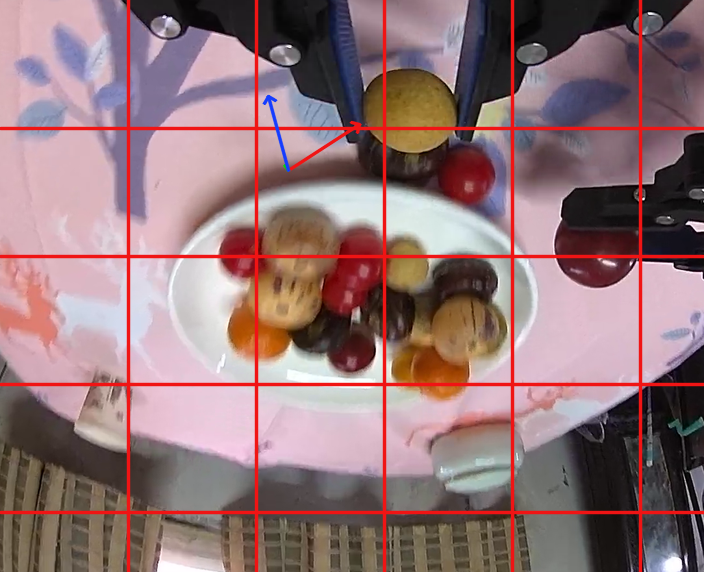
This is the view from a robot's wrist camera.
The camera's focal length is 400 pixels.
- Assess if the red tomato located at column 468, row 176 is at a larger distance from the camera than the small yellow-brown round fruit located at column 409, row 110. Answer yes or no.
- yes
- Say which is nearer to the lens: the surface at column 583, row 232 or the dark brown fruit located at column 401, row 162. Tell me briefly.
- The surface at column 583, row 232 is closer to the camera.
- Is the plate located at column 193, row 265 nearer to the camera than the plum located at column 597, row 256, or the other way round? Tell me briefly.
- The closer one is the plum.
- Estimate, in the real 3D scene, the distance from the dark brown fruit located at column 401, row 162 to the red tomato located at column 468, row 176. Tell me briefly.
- Approximately 1.3 in.
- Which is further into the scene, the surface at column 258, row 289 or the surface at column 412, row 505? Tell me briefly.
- I think the surface at column 412, row 505.
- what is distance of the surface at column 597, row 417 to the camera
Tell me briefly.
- I'd say 41.7 in.
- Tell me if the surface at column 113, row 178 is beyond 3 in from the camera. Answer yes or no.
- yes
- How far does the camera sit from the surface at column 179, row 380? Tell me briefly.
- Estimated at 16.2 in.
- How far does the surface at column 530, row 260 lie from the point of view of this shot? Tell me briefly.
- Close to 10.4 in.
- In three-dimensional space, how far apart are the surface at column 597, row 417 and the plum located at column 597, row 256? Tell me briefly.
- About 47.9 in apart.
